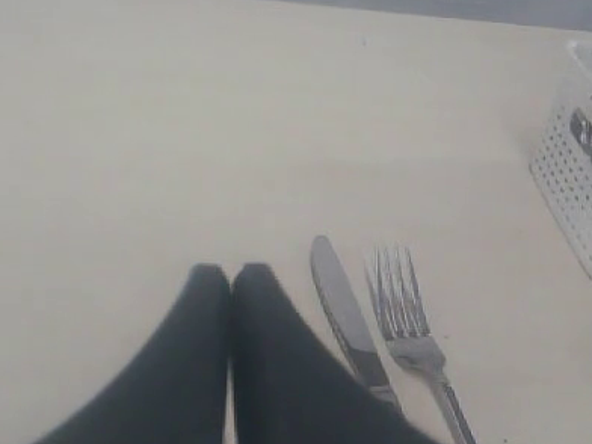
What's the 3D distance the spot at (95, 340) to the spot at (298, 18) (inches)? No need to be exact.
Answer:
16 inches
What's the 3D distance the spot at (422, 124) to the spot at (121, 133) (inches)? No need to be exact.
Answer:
9 inches
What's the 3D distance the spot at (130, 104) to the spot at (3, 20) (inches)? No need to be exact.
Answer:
6 inches
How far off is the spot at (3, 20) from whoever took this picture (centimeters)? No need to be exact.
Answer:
55 centimeters
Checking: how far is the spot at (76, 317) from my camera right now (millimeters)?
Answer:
346 millimeters
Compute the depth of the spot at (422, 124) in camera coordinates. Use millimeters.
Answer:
544 millimeters
